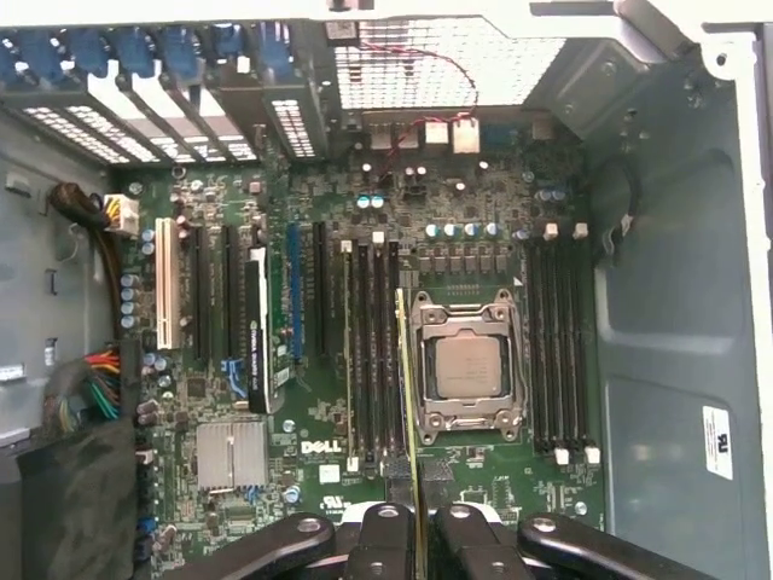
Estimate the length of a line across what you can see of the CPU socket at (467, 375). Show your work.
True span ~ 8.4 cm
Opposite edges: (463, 304), (471, 429)
Span in pixels = sqrt((471 - 463)**2 + (429 - 304)**2) = 125 px
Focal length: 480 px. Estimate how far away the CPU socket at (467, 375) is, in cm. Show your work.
Depth = focal length * true span / span in pixels = 480 * 8.4 / 125 = 32.3 cm
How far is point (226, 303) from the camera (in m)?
0.320
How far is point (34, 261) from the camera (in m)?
0.251
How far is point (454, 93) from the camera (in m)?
0.280
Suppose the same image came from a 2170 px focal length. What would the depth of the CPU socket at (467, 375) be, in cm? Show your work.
Depth = focal length * true span / span in pixels = 2170 * 8.4 / 125 = 145.8 cm
